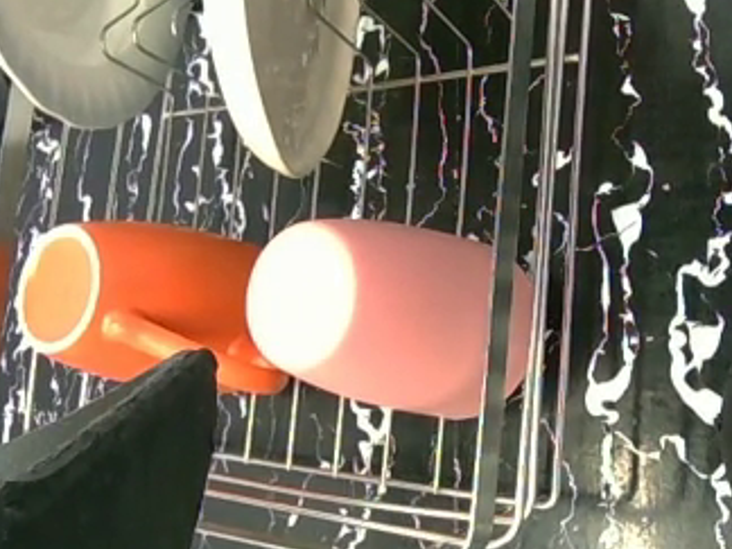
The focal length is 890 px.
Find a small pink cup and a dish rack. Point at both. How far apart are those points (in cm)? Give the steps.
Small pink cup: at (373, 308), depth ≈ 29.9 cm
Dish rack: at (457, 138), depth ≈ 44.7 cm
Gap across the image ≈ 8.2 cm
Depth gap = 44.7 - 29.9 = 14.8 cm
Straight-line distance = √(gap across the image² + depth gap²) = √(8.2² + 14.8²) = 16.9 cm
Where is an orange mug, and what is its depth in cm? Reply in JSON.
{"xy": [116, 294], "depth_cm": 38.0}
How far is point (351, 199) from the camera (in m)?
0.477
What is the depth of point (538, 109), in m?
0.423
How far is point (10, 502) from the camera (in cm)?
8.6
